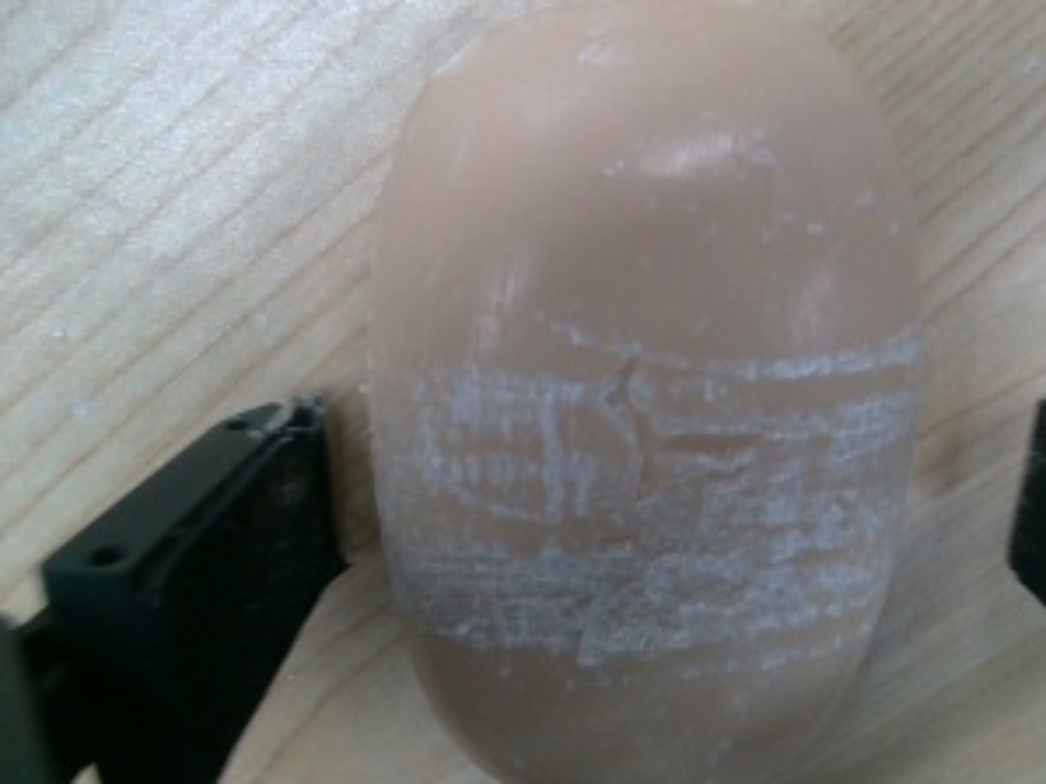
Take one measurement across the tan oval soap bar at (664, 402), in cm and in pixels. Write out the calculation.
Real size ~ 5.0 cm
Endpoints: (369, 402), (918, 402)
Size in the image = 918 - 369 = 549 px
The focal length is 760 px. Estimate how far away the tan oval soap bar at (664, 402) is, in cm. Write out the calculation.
Depth = focal length * real size / size in the image = 760 * 5.0 / 549 = 6.9 cm
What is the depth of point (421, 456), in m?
0.065
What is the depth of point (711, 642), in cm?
7.1
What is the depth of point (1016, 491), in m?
0.104
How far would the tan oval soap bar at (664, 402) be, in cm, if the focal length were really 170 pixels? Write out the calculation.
Depth = focal length * real size / size in the image = 170 * 5.0 / 549 = 1.5 cm
